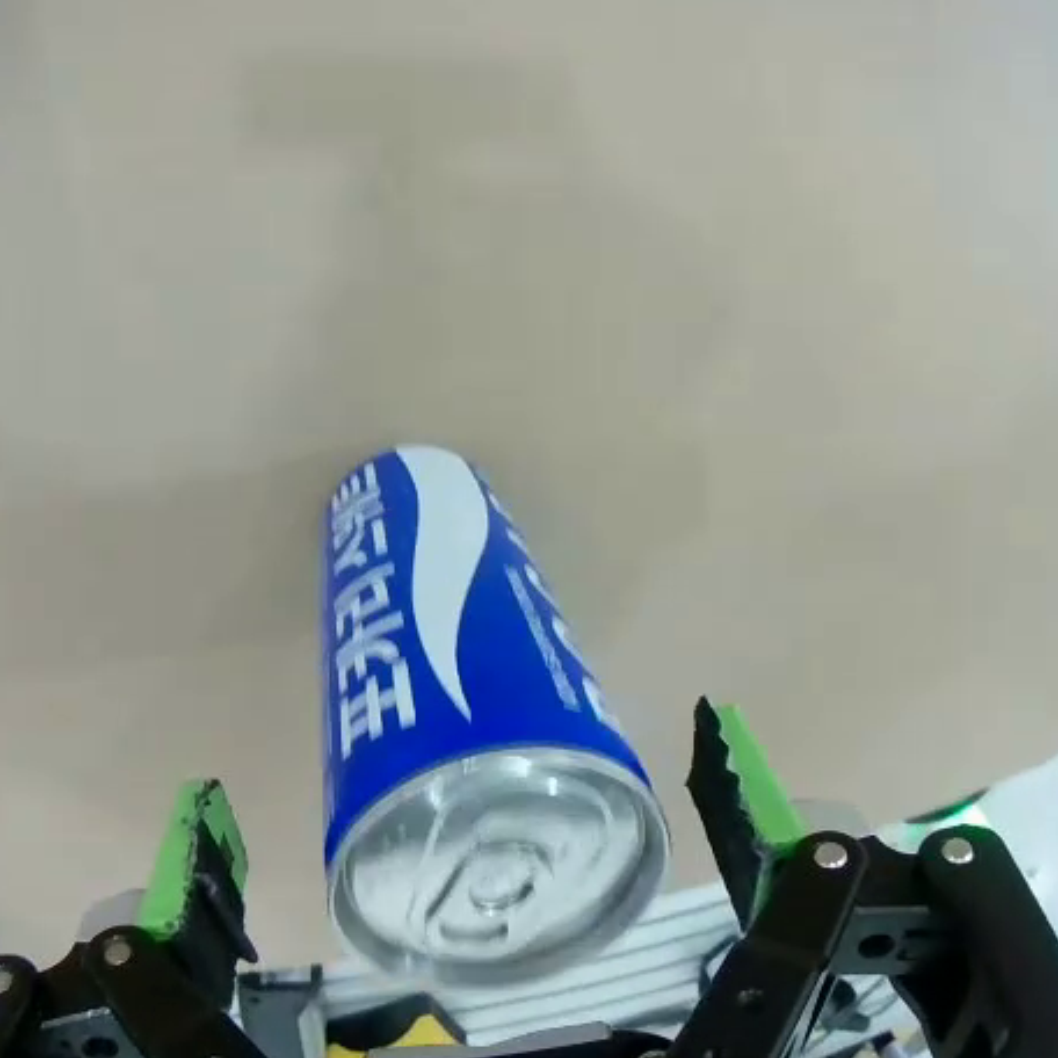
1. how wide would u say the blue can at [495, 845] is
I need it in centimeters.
5 centimeters
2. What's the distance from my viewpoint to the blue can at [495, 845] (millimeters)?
110 millimeters
